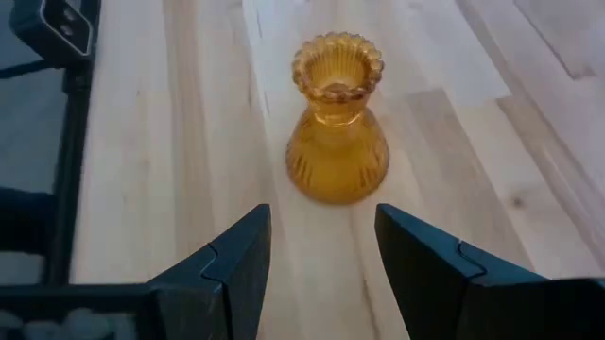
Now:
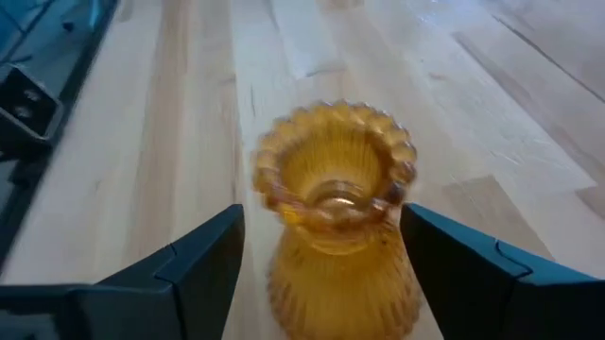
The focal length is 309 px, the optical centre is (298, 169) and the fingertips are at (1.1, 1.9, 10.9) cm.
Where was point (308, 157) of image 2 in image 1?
[322, 65]
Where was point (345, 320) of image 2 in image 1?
[337, 176]
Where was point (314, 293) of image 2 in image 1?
[318, 158]
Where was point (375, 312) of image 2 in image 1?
[354, 170]
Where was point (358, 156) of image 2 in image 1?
[351, 65]
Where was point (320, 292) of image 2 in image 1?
[322, 156]
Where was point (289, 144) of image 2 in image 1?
[312, 56]
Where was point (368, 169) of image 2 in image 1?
[356, 73]
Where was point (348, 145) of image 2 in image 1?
[346, 59]
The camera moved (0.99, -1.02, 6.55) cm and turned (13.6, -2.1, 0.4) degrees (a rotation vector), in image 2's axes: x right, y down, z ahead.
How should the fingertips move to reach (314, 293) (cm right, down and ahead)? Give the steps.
In image 1: (318, 158)
Lens distortion: small
Corrected for the turn = (318, 158) rotated by (-13.6, 2.1, -0.4) degrees = (330, 232)
Shift in y = 232 - 293 = -61 px
Pixels from centre = 232 - 169 = 63 px
Depth = (focal length · move down - pixels from centre · move ahead) / shift = (309 · (-1.02) - 63 · 6.55) / (-61) = (-315.18 - 412.65) / (-61) = -727.83 / (-61) = 11.9 cm
Right of the camera = (x - centre x) · depth / focal length = (314 - 298) · 11.9 / 309 = 0.6 cm
Down from the camera = (y - centre y) · depth / focal length = (293 - 169) · 11.9 / 309 = 4.8 cm
From the fingertips = (right, down, depth) - fingertips = (0.6, 4.8, 11.9) - (1.1, 1.9, 10.9) = (-0.5, 2.9, 1.0) cm
Between the fingers? no
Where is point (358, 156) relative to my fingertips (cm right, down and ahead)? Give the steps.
In image 1: (351, 65)
Lens distortion: small, but there's too little parallax to triangulate reliably
Depth by eye ≈ 9.1 cm
Right of the camera = (x - centre x) · depth / focal length = (358 - 298) · 9.1 / 309 = 1.8 cm
Down from the camera = (y - centre y) · depth / focal length = (156 - 169) · 9.1 / 309 = -0.4 cm
From the fingertips = (right, down, depth) - fingertips = (1.8, -0.4, 9.1) - (1.1, 1.9, 10.9) = (0.7, -2.3, -1.8) cm
Between the fingers? no
